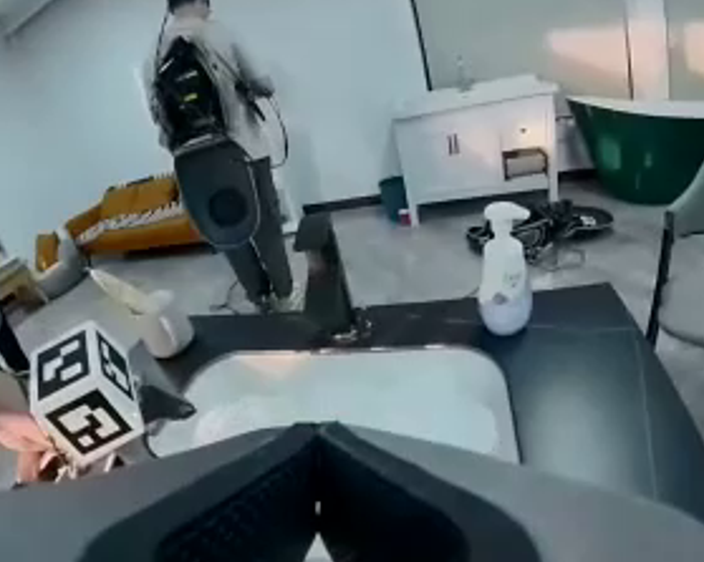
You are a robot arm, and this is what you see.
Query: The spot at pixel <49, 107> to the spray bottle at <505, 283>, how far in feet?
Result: 16.3 feet
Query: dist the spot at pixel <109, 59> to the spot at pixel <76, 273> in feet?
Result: 7.1 feet
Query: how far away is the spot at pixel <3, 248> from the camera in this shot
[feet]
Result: 10.5 feet
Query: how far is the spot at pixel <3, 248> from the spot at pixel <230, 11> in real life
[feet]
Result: 11.5 feet
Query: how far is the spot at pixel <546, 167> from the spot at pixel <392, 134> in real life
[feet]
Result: 3.8 feet
